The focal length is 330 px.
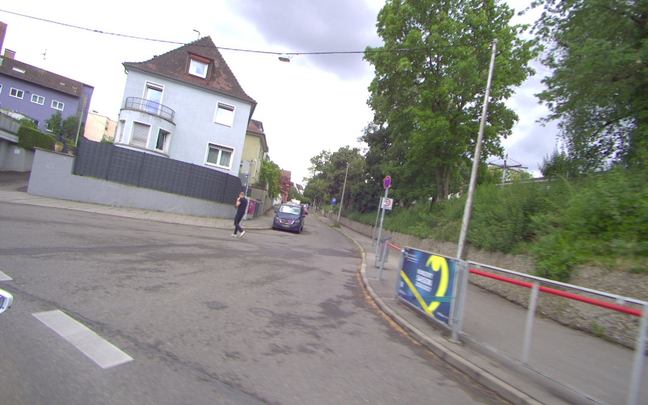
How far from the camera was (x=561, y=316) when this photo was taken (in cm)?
681

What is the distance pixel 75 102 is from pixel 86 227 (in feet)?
152

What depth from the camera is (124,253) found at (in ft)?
23.3

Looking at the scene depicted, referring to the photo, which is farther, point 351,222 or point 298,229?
point 351,222

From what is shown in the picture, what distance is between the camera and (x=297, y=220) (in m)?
22.3

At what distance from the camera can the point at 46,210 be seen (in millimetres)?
12464

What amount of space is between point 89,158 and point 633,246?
21.4m

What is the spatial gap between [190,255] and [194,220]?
10.3 meters

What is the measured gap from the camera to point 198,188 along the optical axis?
19.1 metres

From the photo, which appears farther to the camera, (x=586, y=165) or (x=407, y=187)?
(x=407, y=187)

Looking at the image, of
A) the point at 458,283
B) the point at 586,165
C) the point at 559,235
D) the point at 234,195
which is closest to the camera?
the point at 458,283

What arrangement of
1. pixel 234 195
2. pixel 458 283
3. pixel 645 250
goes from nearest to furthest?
1. pixel 458 283
2. pixel 645 250
3. pixel 234 195

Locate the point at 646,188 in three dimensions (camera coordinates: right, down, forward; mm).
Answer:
(7604, -517, 7889)

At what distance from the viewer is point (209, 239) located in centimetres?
1151

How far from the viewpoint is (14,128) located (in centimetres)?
2290

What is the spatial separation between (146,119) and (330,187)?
33.7m

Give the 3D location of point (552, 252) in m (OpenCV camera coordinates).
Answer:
(5.14, 0.89, 7.54)

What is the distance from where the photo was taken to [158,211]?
18.1 metres

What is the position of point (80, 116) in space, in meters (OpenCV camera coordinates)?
(-35.83, -13.43, 48.71)

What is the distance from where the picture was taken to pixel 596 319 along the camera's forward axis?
6021 millimetres

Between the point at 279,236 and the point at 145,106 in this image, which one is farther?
the point at 145,106

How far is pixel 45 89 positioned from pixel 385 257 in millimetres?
49840

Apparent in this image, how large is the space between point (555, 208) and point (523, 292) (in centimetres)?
296
